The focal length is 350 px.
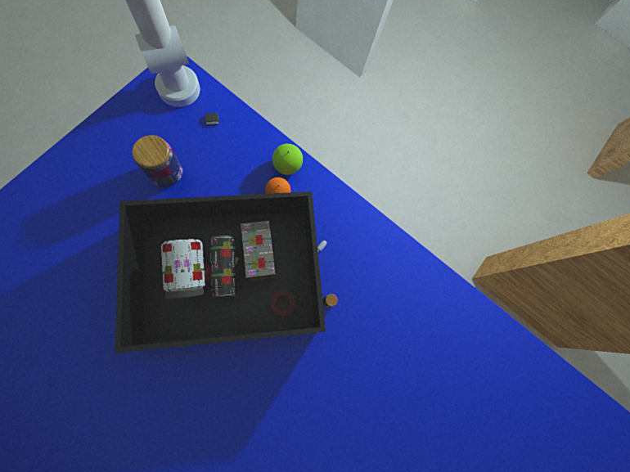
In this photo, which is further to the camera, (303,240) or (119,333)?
(303,240)

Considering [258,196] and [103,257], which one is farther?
[103,257]

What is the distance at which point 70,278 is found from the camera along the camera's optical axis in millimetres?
786

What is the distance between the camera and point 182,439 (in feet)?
2.418

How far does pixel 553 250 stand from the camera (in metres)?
1.389

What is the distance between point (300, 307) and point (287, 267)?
0.102m

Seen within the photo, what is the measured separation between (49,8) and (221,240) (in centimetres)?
222.2

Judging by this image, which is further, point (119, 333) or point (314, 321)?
point (314, 321)

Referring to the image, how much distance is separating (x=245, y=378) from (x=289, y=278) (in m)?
0.241

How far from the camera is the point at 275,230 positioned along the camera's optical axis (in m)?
0.862

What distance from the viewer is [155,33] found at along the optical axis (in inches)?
28.34

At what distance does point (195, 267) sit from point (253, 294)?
0.527 ft

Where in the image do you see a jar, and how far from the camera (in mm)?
(157,160), 753 mm

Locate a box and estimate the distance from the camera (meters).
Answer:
(258, 250), 0.772 meters

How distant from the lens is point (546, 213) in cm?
204.0

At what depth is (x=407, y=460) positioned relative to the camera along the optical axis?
77.7cm

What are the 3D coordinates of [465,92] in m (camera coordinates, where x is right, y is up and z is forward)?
(0.930, 0.891, 2.176)

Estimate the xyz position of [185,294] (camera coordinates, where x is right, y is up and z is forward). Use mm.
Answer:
(-261, -118, 702)

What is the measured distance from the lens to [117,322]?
2.184 feet
